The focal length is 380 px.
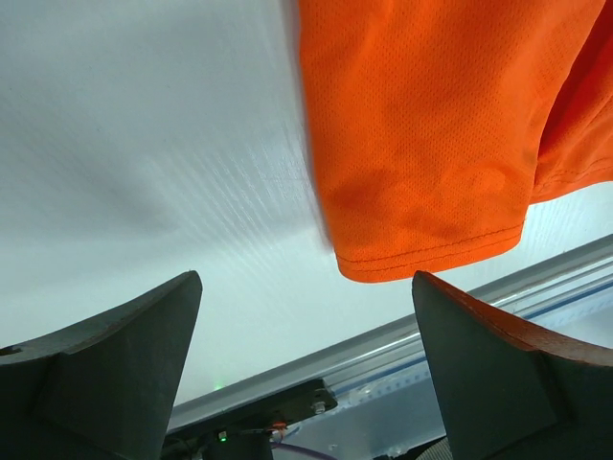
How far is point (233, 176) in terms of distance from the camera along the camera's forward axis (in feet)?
0.499

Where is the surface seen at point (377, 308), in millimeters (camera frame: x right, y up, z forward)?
(58, -47, 267)

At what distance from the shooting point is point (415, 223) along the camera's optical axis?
0.170m

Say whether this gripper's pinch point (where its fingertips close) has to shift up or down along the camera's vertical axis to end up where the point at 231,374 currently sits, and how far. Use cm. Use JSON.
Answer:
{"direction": "down", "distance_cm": 8.2}

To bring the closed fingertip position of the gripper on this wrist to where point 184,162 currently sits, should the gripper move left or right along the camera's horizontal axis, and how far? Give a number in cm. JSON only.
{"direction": "left", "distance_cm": 4.0}

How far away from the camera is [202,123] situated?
131 mm

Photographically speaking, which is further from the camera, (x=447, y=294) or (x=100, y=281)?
(x=100, y=281)

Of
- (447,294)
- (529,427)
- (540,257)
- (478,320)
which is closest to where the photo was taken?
(529,427)

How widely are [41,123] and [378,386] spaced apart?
36.6 centimetres

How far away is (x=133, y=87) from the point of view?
115 millimetres

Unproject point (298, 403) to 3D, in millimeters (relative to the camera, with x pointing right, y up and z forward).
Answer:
(2, -155, 362)

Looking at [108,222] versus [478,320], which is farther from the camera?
[108,222]

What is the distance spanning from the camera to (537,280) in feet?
0.991

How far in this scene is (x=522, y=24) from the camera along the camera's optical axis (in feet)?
0.371

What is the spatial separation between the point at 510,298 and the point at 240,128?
0.923 feet

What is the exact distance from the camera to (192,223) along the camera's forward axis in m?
0.165

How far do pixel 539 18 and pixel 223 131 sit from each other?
0.109 metres

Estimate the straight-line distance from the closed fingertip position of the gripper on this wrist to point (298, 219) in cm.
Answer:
4.1

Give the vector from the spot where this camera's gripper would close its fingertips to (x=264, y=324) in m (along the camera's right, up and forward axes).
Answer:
(-0.019, -0.036, 0.093)

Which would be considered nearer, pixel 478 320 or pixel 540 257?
pixel 478 320

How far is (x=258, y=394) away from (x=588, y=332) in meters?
0.419

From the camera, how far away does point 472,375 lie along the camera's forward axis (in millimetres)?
94

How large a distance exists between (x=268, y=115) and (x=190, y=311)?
0.253ft

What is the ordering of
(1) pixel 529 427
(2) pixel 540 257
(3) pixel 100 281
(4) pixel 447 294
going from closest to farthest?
(1) pixel 529 427 → (4) pixel 447 294 → (3) pixel 100 281 → (2) pixel 540 257

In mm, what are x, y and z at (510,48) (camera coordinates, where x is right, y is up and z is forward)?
(69, 63, 117)

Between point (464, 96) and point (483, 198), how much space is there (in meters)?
0.052

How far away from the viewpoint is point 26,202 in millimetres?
133
